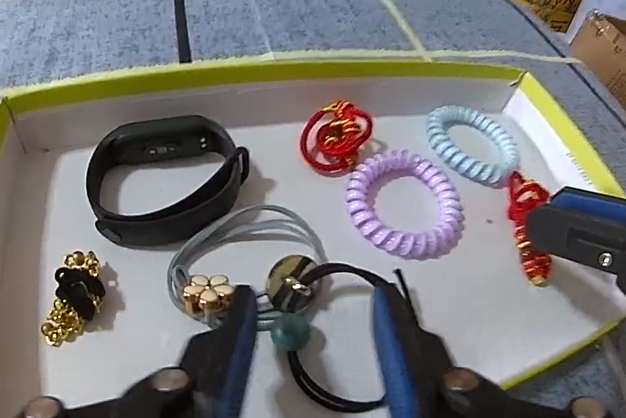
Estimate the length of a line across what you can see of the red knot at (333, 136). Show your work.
Physical size ≈ 2.9 cm
Edges: (306, 122), (360, 151)
Size in the image = √((360 - 306)² + (151 - 122)²) = 61 px
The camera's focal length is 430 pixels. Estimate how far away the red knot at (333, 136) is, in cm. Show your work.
Distance from the camera = focal length × physical size / size in the image = 430 × 2.9 / 61 = 20.4 cm
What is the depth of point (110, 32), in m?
0.24
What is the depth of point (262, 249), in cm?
16.2
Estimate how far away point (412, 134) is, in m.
0.22
